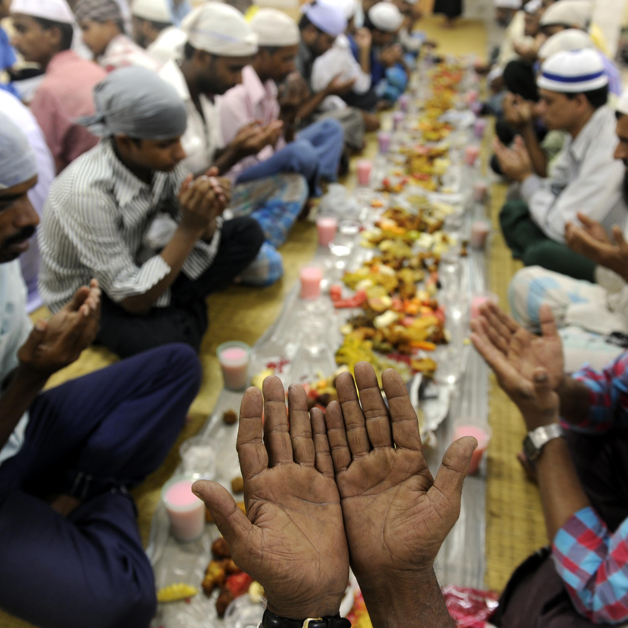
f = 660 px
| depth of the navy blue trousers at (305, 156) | 2.02 metres |
